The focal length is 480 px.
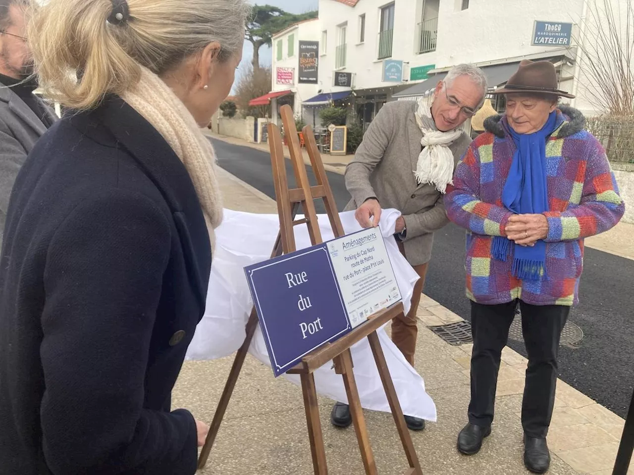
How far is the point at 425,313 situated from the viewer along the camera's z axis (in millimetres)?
4566

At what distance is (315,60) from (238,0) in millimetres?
26201

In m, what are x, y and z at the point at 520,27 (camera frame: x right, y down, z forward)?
(5.36, -5.51, 12.74)

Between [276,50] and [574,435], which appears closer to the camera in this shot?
[574,435]

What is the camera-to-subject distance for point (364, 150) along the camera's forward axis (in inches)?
112

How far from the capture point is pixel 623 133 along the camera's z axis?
30.7 ft

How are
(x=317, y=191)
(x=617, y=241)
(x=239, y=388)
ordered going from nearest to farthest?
1. (x=317, y=191)
2. (x=239, y=388)
3. (x=617, y=241)

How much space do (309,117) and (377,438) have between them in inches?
1111

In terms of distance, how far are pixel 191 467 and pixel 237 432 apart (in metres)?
1.68

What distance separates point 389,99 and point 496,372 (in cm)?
1847

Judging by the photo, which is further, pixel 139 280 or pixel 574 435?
pixel 574 435

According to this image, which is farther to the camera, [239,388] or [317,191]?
[239,388]

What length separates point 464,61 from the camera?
48.9ft

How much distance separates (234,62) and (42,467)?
1020 mm

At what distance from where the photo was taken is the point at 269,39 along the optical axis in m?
45.3

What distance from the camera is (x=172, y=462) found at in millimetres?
1051

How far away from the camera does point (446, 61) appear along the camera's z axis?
1600cm

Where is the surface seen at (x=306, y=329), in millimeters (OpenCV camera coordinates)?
(-35, 314, 1655)

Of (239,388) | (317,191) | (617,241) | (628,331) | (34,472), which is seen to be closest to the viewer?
(34,472)

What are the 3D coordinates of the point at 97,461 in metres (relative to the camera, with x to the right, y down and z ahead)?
(-0.41, 0.42, 0.91)

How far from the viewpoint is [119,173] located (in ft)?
2.94

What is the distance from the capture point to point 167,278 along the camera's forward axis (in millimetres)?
984

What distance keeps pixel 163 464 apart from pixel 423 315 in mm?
3730
